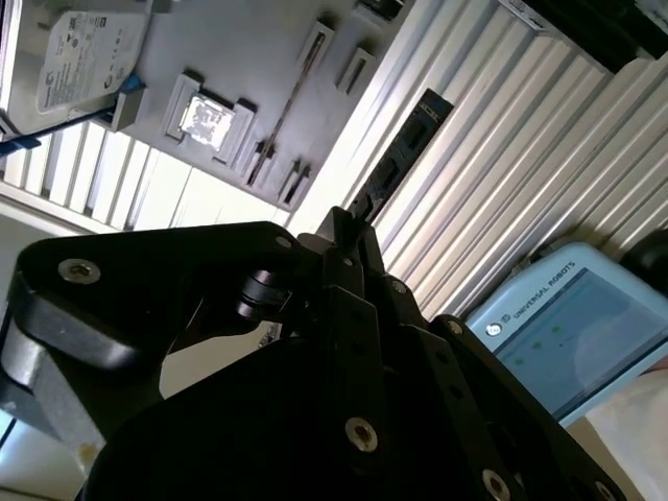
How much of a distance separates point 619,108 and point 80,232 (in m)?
0.520

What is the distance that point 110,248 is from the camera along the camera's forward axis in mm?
80

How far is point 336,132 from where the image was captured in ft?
1.181

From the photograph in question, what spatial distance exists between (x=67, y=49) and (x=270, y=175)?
17.8 centimetres

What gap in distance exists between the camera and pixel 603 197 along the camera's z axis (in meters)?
0.402

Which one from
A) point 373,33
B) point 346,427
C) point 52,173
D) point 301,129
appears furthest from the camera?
point 52,173

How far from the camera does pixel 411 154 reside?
0.124 m

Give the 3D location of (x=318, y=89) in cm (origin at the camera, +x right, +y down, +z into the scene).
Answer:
(-1.2, -13.2, 34.0)

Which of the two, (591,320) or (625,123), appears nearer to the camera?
(625,123)

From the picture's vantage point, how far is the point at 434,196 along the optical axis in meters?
0.398

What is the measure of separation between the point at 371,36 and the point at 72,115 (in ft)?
0.732

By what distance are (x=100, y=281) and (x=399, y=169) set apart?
0.291 feet

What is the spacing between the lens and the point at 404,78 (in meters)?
0.344

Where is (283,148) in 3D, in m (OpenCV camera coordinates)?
(-0.044, -0.089, 0.364)

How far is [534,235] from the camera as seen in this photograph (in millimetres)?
421

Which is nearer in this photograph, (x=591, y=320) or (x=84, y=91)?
(x=84, y=91)

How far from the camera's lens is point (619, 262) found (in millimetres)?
438

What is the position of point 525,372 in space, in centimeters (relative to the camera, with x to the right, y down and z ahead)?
(22.1, 14.1, 47.2)

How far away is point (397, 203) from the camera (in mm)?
401

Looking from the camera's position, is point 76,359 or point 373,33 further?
point 373,33

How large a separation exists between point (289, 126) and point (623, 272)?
354 millimetres

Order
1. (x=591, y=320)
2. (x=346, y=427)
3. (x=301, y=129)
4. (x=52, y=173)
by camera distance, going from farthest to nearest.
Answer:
(x=591, y=320) > (x=52, y=173) > (x=301, y=129) > (x=346, y=427)

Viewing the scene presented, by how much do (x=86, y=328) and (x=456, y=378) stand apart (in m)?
0.069
